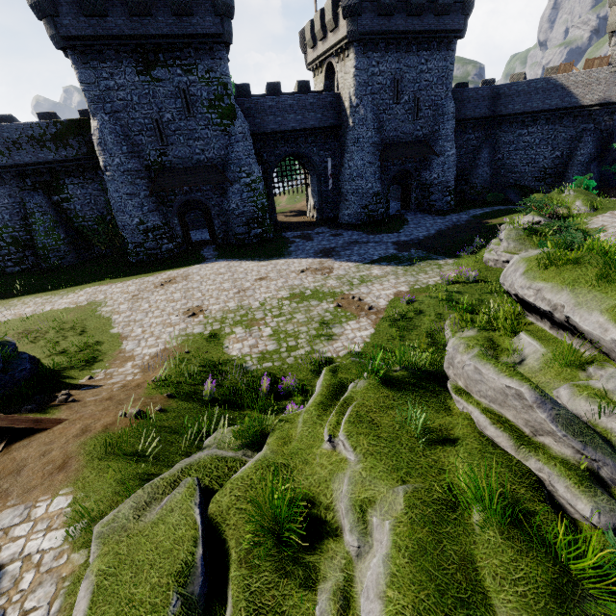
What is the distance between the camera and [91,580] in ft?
13.2

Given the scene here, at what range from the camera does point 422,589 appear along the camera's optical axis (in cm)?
305

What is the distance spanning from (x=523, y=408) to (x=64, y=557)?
719 centimetres

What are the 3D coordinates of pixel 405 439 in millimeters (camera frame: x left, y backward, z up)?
(-1581, -4984, -2126)

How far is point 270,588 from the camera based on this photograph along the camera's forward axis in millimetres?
3736

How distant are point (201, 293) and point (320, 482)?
1455cm

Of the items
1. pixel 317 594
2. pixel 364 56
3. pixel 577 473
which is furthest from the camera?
pixel 364 56

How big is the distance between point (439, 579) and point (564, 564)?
1.45m

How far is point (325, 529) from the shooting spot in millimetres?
4234

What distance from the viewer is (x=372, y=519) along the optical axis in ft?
12.9

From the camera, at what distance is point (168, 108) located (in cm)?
2214

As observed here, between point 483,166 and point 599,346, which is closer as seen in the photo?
point 599,346

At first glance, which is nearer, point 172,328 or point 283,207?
point 172,328

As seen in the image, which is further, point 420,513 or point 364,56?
point 364,56

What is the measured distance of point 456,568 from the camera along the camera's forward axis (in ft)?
10.7

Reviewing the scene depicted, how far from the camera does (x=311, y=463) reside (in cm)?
511

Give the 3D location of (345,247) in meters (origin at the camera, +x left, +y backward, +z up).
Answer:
(-2.74, -22.77, 4.45)

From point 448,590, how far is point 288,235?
27073mm

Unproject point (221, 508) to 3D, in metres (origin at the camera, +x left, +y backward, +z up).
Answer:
(1.26, -4.52, -2.94)

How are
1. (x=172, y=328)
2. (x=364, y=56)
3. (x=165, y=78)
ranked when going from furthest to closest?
(x=364, y=56)
(x=165, y=78)
(x=172, y=328)

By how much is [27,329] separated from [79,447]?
1293cm

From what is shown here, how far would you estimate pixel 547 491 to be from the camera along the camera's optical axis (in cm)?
427

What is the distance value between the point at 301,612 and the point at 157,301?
53.1ft
